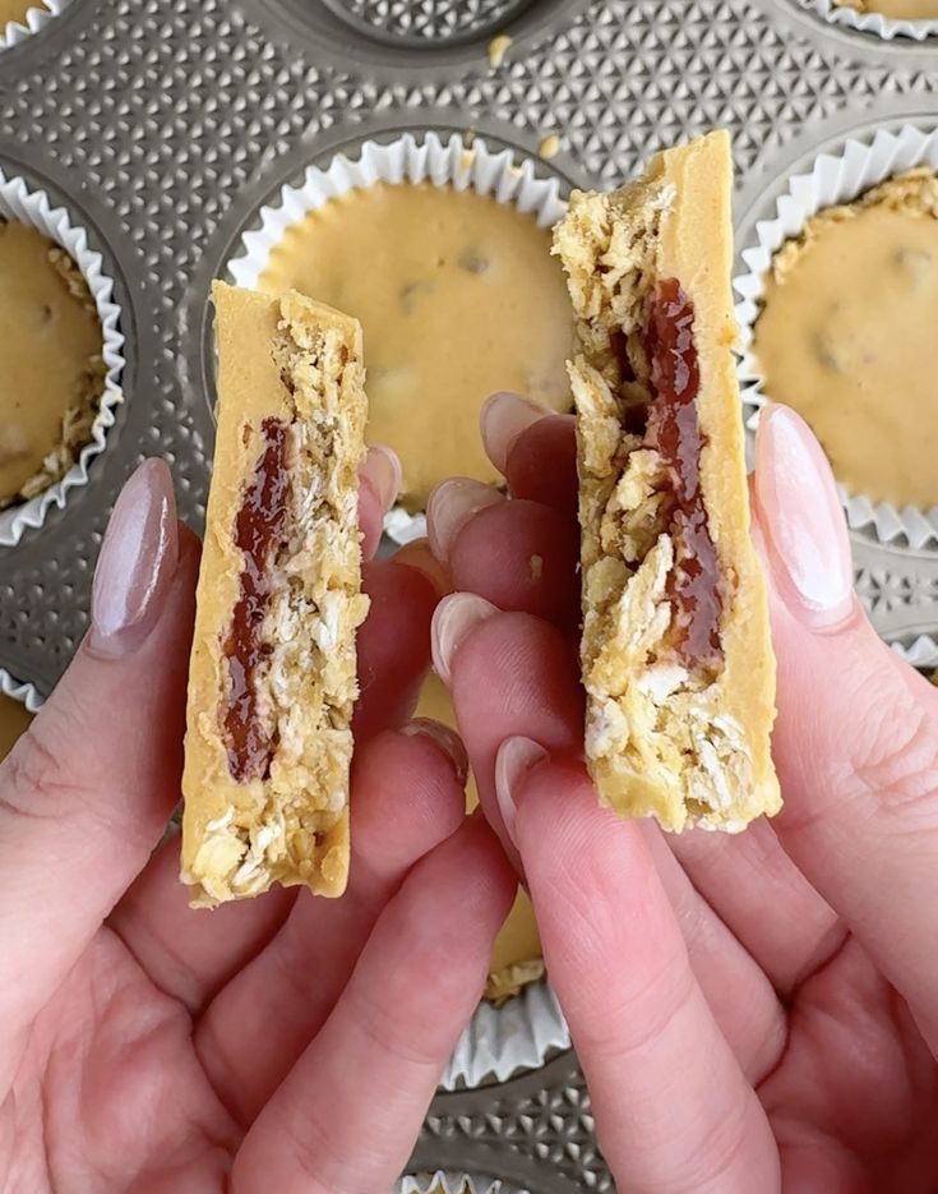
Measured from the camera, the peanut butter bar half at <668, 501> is 13.4 centimetres away.
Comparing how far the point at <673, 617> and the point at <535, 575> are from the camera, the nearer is the point at <673, 617>.
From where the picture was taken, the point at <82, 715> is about 15.3 centimetres away.
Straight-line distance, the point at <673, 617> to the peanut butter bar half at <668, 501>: 1.0 centimetres.
